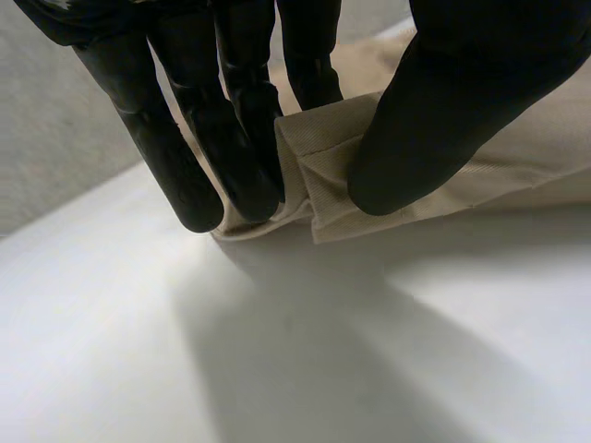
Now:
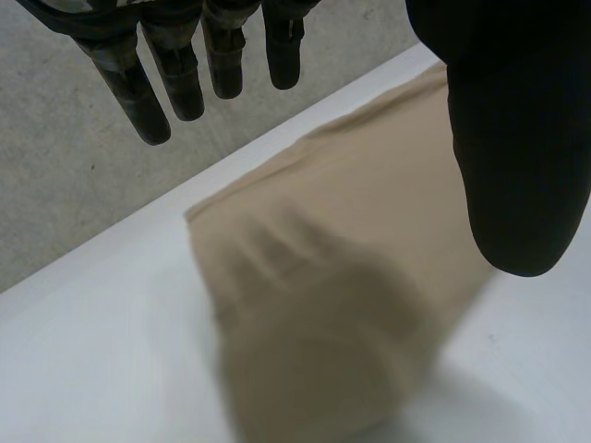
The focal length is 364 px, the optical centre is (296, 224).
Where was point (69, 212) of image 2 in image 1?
[41, 173]
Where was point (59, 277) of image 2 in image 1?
[26, 243]
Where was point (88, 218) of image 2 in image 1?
[62, 180]
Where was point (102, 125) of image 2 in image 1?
[79, 75]
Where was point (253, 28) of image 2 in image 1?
out of view
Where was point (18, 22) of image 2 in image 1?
out of view
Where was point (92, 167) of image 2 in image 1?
[68, 123]
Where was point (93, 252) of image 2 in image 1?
[67, 217]
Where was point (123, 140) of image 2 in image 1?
[103, 94]
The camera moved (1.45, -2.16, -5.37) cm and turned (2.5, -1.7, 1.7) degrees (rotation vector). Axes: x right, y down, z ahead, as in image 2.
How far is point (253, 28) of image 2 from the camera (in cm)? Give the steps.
Same point in image 1: out of view, so can't triangulate
Depth by eye: about 66.4 cm
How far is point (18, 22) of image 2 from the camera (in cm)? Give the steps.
Same point in image 1: out of view, so can't triangulate
Depth by eye: about 51.2 cm
